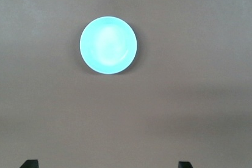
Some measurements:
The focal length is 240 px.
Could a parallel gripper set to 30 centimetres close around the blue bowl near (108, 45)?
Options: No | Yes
Yes
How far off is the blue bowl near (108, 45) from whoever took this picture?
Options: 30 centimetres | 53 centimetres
53 centimetres
